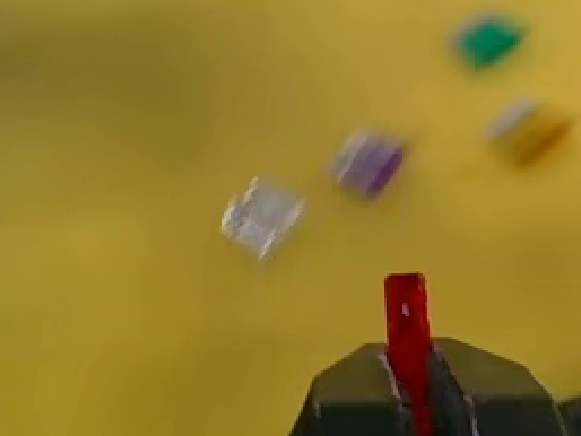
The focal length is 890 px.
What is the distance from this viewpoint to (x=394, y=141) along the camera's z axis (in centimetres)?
28.7

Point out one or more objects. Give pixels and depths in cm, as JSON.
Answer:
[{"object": "small red fuse", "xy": [403, 328], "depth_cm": 9.6}]

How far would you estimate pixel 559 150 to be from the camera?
27.0cm

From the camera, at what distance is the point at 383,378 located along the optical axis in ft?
0.269

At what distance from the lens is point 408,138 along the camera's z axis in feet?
0.939

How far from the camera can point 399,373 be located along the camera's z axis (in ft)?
0.295

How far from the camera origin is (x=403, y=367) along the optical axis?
3.59 inches

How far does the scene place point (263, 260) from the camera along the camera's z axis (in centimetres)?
27.1

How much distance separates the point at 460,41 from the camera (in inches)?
11.83
